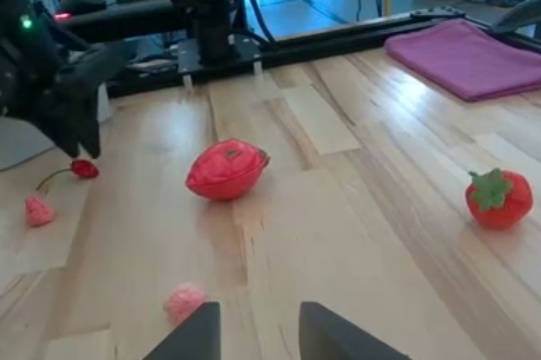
Find the left/right offset of the red strawberry at (498,190) relative to the tips of the gripper.
right: 17 centimetres
At what distance from the camera does the red strawberry at (498,190) appear?
approx. 29 centimetres
